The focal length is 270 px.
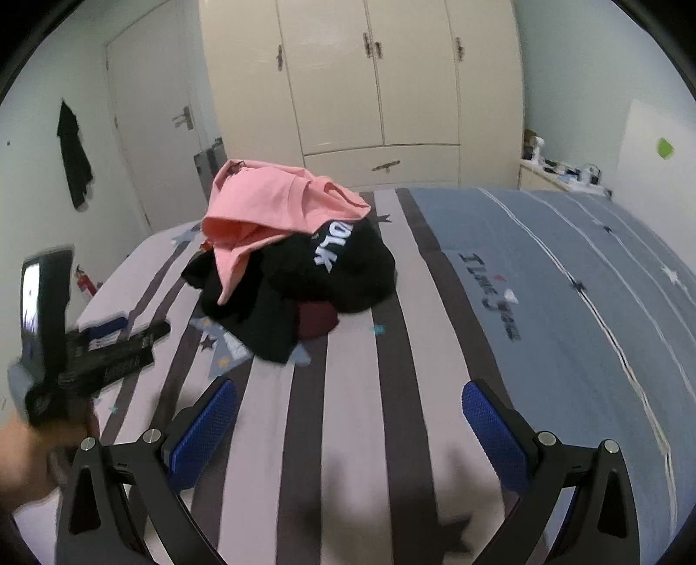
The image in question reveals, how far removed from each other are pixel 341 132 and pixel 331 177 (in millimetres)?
239

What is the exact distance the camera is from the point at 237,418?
0.269 metres

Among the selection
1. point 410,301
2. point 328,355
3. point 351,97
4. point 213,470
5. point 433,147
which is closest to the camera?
point 213,470

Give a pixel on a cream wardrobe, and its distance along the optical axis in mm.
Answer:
(369, 86), 925 mm

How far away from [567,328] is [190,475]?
16.96 inches

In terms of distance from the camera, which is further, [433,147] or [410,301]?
[433,147]

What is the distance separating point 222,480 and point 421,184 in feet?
4.603

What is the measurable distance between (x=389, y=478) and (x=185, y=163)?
2.208 meters

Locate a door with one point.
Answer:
[152,113]

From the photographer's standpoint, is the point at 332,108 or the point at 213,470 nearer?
the point at 213,470

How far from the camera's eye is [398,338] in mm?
327

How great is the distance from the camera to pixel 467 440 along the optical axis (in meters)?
0.219

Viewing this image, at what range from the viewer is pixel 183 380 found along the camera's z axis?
1.027 feet

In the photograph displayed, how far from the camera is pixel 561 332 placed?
28.9 cm

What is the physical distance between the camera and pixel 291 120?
1.029 meters

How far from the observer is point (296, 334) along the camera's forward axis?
0.344 meters

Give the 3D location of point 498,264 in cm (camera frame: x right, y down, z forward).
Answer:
(26.1, -6.8, 41.2)

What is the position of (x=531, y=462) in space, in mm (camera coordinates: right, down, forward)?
(54, 47, 55)

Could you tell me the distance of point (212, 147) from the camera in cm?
122.7
